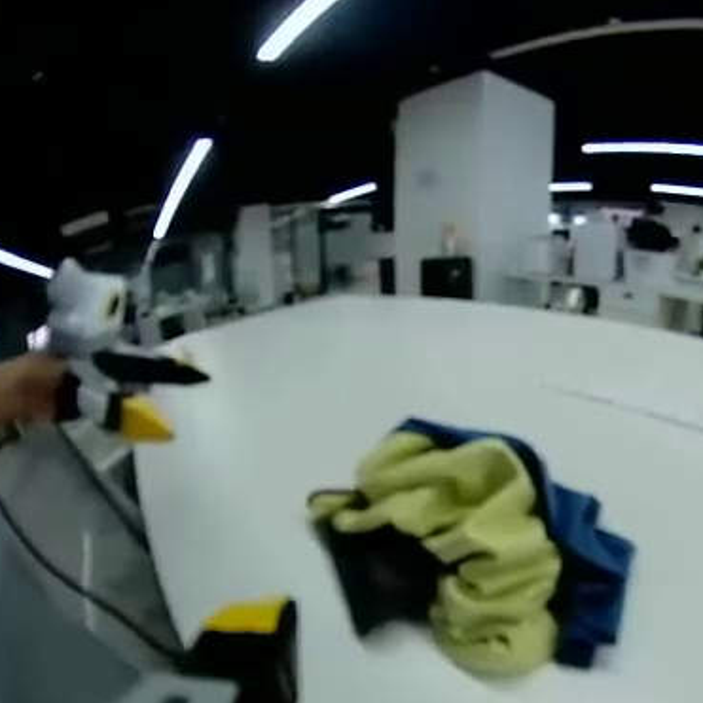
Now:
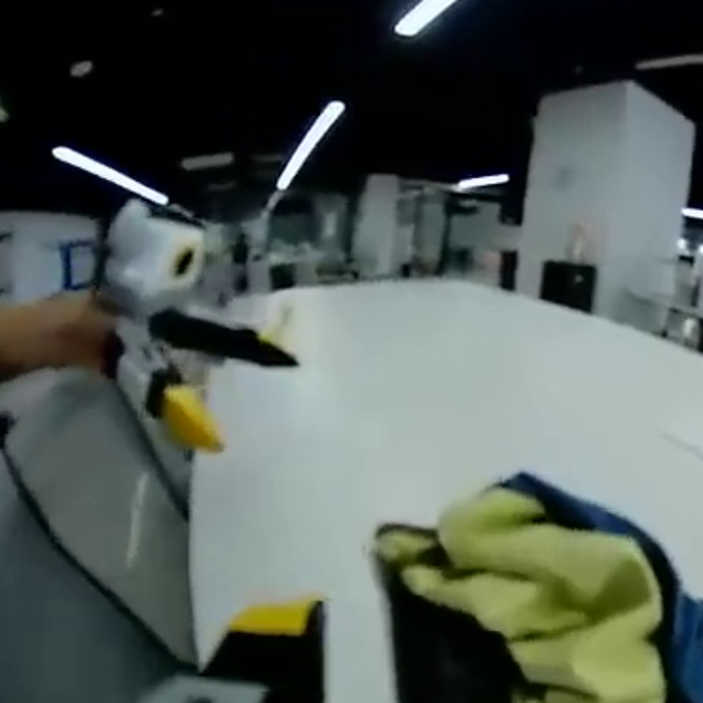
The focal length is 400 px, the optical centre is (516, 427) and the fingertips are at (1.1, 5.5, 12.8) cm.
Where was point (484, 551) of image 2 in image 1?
[389, 478]
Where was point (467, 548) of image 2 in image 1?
[377, 482]
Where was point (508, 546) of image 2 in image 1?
[407, 469]
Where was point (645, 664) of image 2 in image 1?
[530, 526]
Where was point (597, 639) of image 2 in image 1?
[485, 511]
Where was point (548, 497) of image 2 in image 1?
[434, 431]
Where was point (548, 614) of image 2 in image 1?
[448, 510]
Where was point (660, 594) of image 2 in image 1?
[529, 474]
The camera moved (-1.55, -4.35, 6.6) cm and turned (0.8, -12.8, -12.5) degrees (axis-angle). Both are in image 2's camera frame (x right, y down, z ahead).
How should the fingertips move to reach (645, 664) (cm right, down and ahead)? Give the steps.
Same point in image 1: (530, 526)
Lens distortion: too large to triangulate
Estimated depth ≈ 15.7 cm
Right of the camera ≈ 6.0 cm
Down from the camera ≈ 11.1 cm
Offset = (right, down, depth) − fingertips = (6.0, 11.1, 15.7) − (1.1, 5.5, 12.8) = (4.9, 5.6, 2.9) cm
Between the fingers? no
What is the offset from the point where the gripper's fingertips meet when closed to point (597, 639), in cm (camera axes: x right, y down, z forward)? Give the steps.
Same point in image 1: (485, 511)
Lens distortion: too large to triangulate
Estimated depth ≈ 16.0 cm
Right of the camera ≈ 3.7 cm
Down from the camera ≈ 9.6 cm
Offset = (right, down, depth) − fingertips = (3.7, 9.6, 16.0) − (1.1, 5.5, 12.8) = (2.6, 4.1, 3.2) cm
Between the fingers? no
